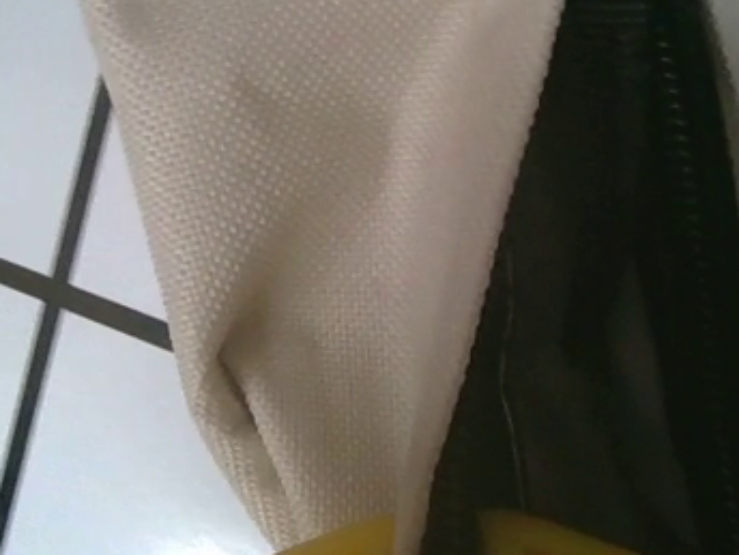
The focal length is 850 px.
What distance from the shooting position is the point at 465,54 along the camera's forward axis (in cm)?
8.8

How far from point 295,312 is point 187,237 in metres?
0.01

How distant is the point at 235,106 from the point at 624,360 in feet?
0.17

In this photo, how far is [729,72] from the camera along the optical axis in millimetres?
85

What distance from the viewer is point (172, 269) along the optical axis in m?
0.10

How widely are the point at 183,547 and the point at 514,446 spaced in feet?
0.18

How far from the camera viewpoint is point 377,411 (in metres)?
0.10

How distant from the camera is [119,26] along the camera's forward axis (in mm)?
89

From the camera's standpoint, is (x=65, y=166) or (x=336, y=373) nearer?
(x=336, y=373)

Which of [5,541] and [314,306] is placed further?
[5,541]

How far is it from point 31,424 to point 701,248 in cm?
10.5

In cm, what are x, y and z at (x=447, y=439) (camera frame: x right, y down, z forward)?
(0.7, 1.5, 7.8)

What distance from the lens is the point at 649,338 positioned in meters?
0.09

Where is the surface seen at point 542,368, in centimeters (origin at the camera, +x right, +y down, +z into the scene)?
(2.0, 1.1, 9.9)

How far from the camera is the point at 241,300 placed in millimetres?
97

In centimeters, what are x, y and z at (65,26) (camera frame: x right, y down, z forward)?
(-4.7, -3.9, 13.4)

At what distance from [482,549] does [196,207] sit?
4.6cm

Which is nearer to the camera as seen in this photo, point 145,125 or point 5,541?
point 145,125

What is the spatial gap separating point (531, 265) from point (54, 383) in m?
0.08

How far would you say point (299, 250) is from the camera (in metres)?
0.10

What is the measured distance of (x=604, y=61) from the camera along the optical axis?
91 millimetres
